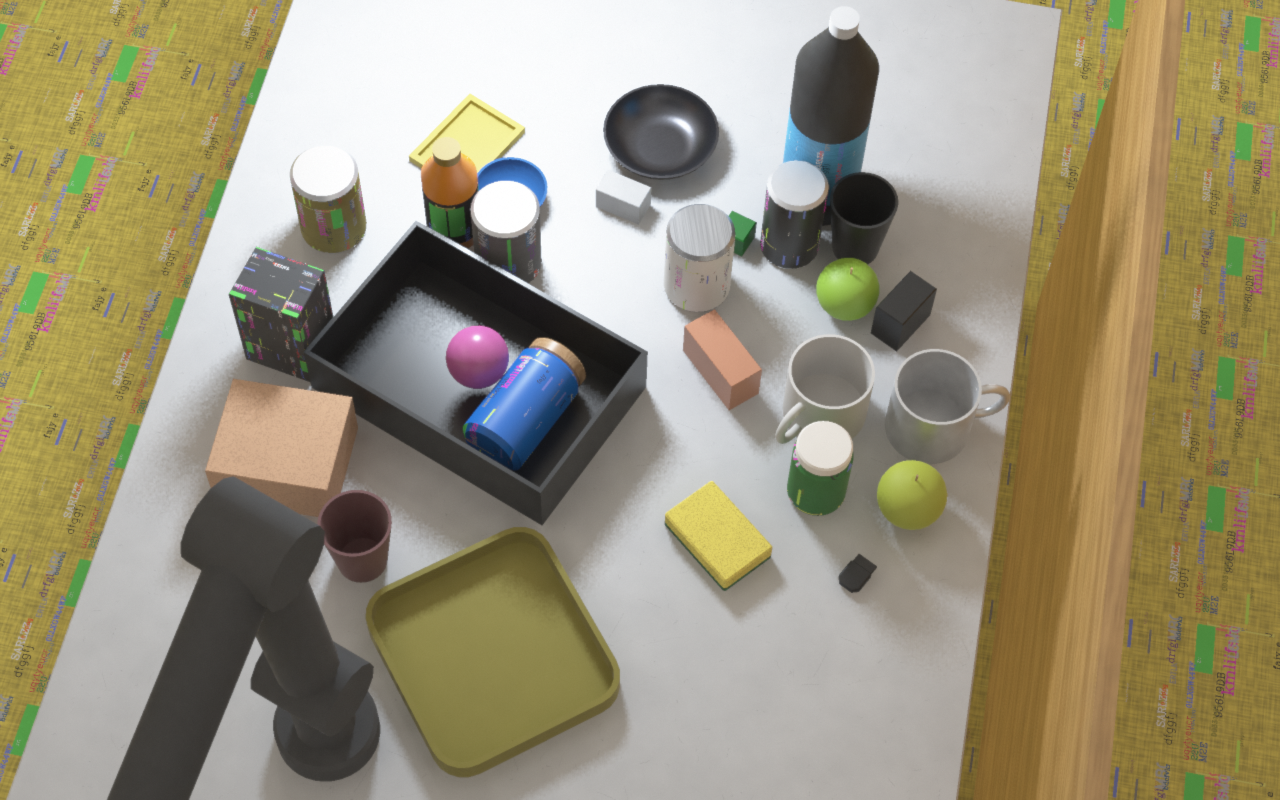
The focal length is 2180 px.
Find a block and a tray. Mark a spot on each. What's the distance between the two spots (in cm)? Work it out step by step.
Block: at (903, 311), depth ≈ 234.1 cm
Tray: at (492, 651), depth ≈ 219.7 cm
Offset in the image plane ≈ 55.5 cm
Depth offset = 234.1 - 219.7 = 14.4 cm
Distance = √(offset in the image plane² + depth offset²) = √(55.5² + 14.4²) = 57.3 cm
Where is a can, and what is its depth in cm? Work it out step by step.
Pixel: (508, 228)
Edges: (504, 181), (507, 271)
Apparent size = √((507 - 504)² + (271 - 181)²) = 90 px
Physical size ≈ 9.7 cm
Depth = focal length · physical size / apparent size = 2180 · 9.7 / 90 = 235.0 cm
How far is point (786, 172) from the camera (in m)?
2.348
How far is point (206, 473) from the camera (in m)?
2.224
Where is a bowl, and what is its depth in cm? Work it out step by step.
Pixel: (661, 131)
Edges: (603, 132), (718, 132)
Apparent size = 718 - 603 = 115 px
Physical size ≈ 13.2 cm
Depth = focal length · physical size / apparent size = 2180 · 13.2 / 115 = 250.2 cm
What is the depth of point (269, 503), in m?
1.728
